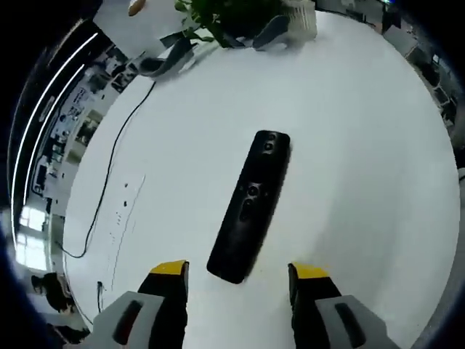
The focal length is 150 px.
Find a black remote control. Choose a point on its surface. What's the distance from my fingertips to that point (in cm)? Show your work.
Where the fingertips would meet: pixel (237, 246), depth ≈ 12.4 cm
Black remote control: pixel (249, 212), depth ≈ 13.1 cm
Forward = object depth - fingertip depth = 13.1 - 12.4 = 0.7 cm
Right of the fingertips ≈ 1.0 cm
Down from the fingertips ≈ -2.8 cm
Total distance = sqrt(forward^2 + right^2 + down^2) = sqrt(0.7^2 + 1.0^2 + (-2.8)^2) = 3.1 cm
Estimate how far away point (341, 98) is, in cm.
15.4
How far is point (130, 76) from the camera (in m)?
0.51
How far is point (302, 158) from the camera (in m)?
0.15
